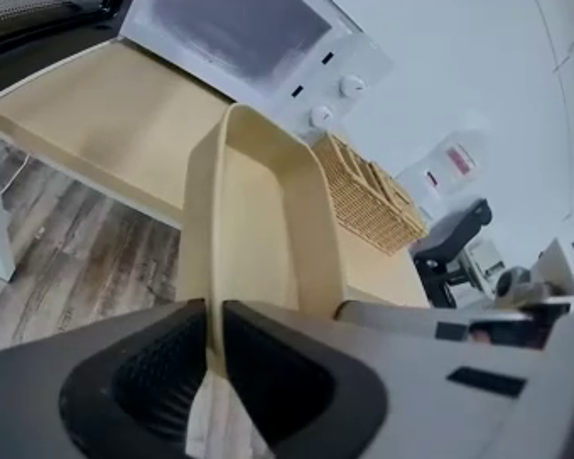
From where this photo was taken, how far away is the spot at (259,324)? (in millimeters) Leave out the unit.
98
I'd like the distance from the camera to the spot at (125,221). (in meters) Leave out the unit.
0.942
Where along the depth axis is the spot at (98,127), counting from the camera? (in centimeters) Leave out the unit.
20.0
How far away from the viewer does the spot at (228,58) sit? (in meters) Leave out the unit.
0.366
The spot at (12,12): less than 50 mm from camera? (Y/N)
N.
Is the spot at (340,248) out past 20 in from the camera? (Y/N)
N.
